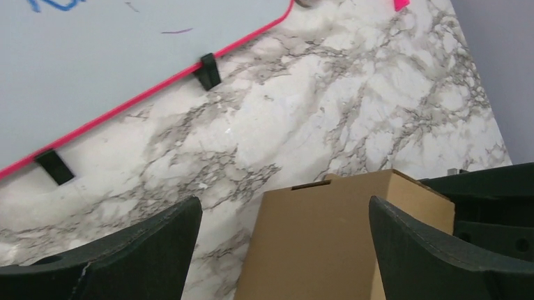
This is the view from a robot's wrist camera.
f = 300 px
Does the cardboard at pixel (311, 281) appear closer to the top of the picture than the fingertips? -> No.
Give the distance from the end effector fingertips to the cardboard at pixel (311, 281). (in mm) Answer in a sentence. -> The cardboard at pixel (311, 281) is located 87 mm from the end effector's fingertips.
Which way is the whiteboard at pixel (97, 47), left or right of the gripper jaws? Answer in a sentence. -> For alignment with the whiteboard at pixel (97, 47), the direction of travel is left.
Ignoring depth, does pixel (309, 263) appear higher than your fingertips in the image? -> No.
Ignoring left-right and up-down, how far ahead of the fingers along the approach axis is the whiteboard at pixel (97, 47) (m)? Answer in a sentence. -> In the gripper's forward direction, the gap from the tips to the whiteboard at pixel (97, 47) measures 0.12 m.
